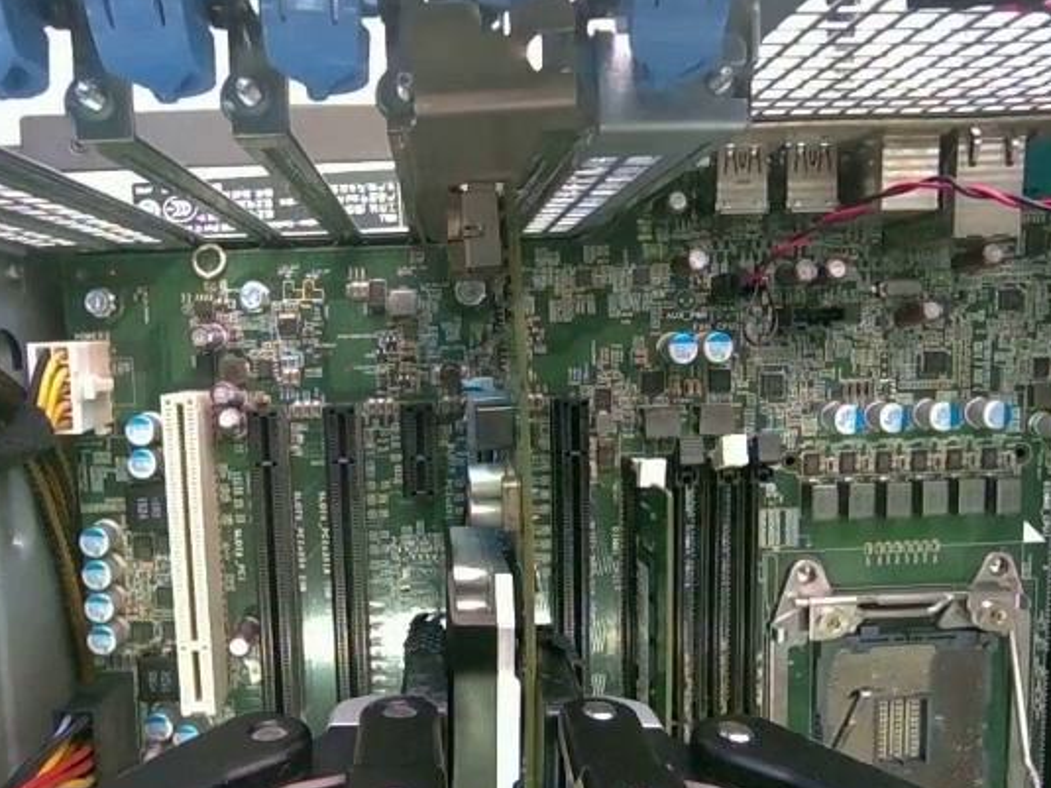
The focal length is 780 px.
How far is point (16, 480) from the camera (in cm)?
19.7
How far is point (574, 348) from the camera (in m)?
0.212
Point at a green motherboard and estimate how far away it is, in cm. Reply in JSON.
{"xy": [843, 325], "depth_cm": 21.2}
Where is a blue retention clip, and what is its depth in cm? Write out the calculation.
Position in the image: (142, 20)
Opposite edges: (92, 33), (203, 7)
Size in pixels = √((203 - 92)² + (33 - 7)²) = 114 px
Actual size ≈ 1.3 cm
Distance = focal length × actual size / size in pixels = 780 × 1.3 / 114 = 8.9 cm
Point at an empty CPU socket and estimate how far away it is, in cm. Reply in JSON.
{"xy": [888, 671], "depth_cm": 22.0}
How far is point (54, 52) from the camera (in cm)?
9.6
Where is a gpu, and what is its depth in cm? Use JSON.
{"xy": [484, 678], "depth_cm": 12.9}
